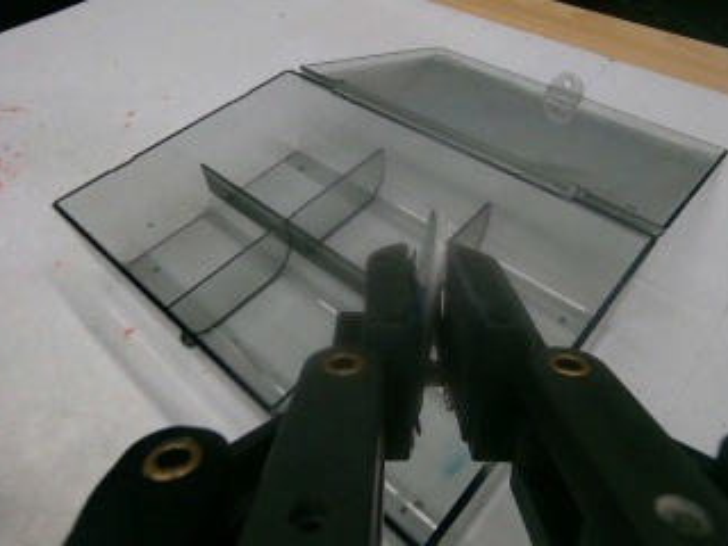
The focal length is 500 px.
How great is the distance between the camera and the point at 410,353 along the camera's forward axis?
0.259ft

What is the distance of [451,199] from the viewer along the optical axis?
0.223 meters

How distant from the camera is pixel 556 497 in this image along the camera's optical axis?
6.1 centimetres

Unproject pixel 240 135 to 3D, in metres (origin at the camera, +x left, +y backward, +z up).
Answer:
(0.059, -0.240, 0.066)

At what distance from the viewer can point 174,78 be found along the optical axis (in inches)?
13.19

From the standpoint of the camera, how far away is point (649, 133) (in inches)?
10.17

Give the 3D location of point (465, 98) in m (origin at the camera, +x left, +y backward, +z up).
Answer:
(-0.060, -0.291, 0.104)

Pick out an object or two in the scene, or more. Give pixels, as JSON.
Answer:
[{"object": "thin clear plastic divider", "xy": [431, 244]}]

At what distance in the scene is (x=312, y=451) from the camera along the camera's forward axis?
0.056 metres

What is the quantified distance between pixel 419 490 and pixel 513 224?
0.111 meters

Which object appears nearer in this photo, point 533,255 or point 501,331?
point 501,331

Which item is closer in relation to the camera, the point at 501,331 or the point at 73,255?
the point at 501,331

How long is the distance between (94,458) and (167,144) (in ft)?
0.411

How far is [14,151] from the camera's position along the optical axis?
0.295 m

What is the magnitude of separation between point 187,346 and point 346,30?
0.270m

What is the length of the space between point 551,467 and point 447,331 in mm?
36

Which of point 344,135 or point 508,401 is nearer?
point 508,401

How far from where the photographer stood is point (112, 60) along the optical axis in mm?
357
